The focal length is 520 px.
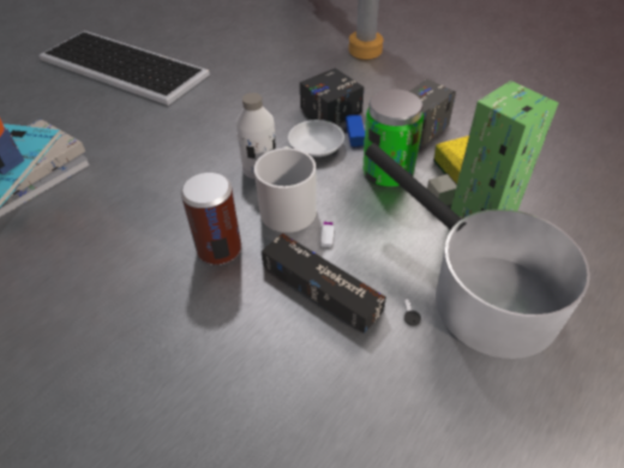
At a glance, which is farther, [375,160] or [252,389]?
[375,160]

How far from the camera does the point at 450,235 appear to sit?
0.655 metres

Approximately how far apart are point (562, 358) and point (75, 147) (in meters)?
0.810

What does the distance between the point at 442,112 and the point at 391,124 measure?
7.71 inches

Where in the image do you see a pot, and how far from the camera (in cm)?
(499,273), 72.8 cm

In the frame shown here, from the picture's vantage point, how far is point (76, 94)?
3.493 ft

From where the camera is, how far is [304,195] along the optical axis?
751 millimetres

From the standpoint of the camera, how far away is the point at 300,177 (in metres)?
0.819

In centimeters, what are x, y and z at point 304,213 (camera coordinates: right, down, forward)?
(-1.1, -3.1, 77.7)

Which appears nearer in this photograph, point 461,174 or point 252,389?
point 252,389

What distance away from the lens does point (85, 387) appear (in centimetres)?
63.0

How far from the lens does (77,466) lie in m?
0.567

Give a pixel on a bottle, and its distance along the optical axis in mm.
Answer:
(255, 132), 809 mm

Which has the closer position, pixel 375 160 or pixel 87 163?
pixel 375 160

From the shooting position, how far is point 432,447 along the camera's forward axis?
1.872ft

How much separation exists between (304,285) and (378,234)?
0.157 meters

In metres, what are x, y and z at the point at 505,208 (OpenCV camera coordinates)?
(0.273, -0.036, 0.727)

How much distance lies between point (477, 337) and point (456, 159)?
333 millimetres

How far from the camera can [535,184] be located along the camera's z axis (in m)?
0.859
